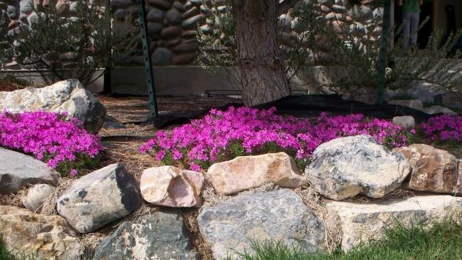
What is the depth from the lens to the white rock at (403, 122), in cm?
477.3
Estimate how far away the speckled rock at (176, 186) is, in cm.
356.4
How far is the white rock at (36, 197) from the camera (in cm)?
351.6
